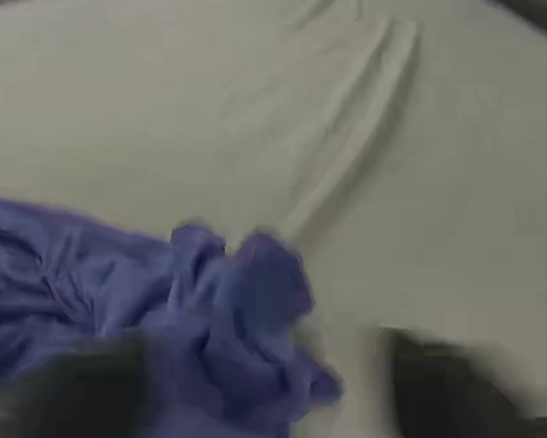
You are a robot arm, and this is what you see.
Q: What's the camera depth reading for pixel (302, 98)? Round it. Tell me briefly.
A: 47 centimetres, roughly.
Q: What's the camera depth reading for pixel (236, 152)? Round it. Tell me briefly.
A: 40 centimetres, roughly.
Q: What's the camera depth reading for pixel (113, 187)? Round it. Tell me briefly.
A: 37 centimetres, roughly.
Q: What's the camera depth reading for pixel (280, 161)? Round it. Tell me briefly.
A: 39 centimetres, roughly.
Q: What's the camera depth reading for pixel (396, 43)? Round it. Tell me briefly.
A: 59 centimetres, roughly.
